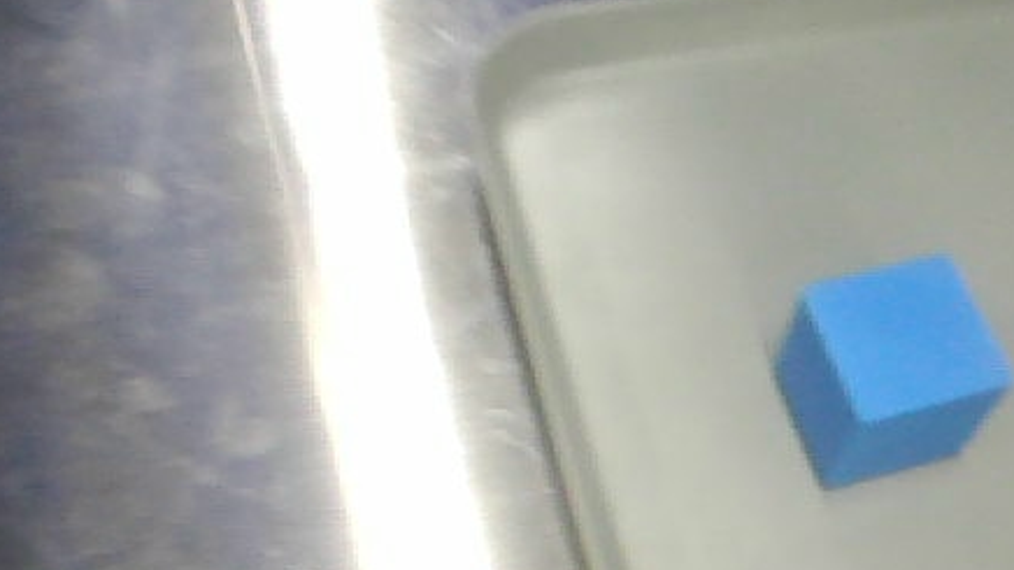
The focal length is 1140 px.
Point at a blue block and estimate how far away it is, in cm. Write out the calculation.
Position in the image: (891, 371)
Edges: (788, 395), (994, 339)
Size in pixels = sqrt((994 - 788)**2 + (395 - 339)**2) = 213 px
True size ~ 4.7 cm
Depth = focal length * true size / size in pixels = 1140 * 4.7 / 213 = 25.2 cm
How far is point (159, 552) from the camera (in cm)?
25.1
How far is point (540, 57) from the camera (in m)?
0.309
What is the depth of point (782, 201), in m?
0.307
